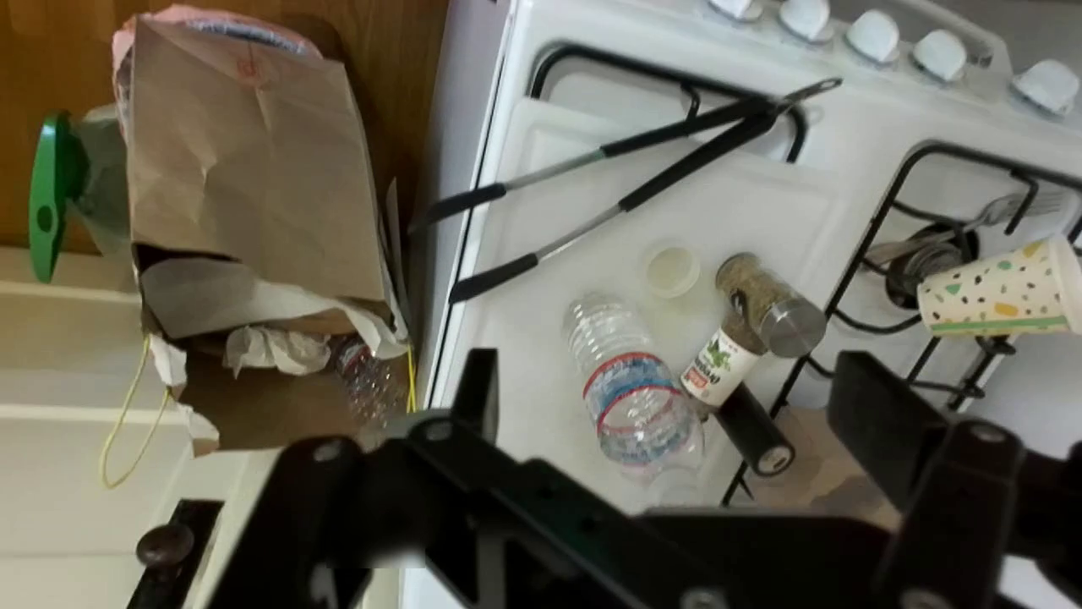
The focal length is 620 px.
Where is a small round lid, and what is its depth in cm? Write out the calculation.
Position in the image: (795, 320)
Opposite edges: (773, 352), (811, 302)
Span in the image = sqrt((811 - 773)^2 + (352 - 302)^2) = 63 px
Actual span ≈ 4.3 cm
Depth = focal length * actual span / span in the image = 620 * 4.3 / 63 = 42.3 cm
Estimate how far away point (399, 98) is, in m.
1.23
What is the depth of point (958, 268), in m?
0.57
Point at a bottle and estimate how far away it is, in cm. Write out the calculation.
Position in the image: (647, 425)
Opposite edges: (593, 421), (676, 383)
Span in the image = sqrt((676 - 593)^2 + (421 - 383)^2) = 91 px
Actual span ≈ 5.6 cm
Depth = focal length * actual span / span in the image = 620 * 5.6 / 91 = 38.2 cm
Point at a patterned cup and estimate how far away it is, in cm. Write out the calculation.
Position in the image: (1012, 293)
Opposite edges: (998, 255), (1001, 334)
Span in the image = sqrt((1001 - 998)^2 + (334 - 255)^2) = 79 px
Actual span ≈ 6.8 cm
Depth = focal length * actual span / span in the image = 620 * 6.8 / 79 = 53.4 cm
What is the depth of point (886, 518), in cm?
60.9
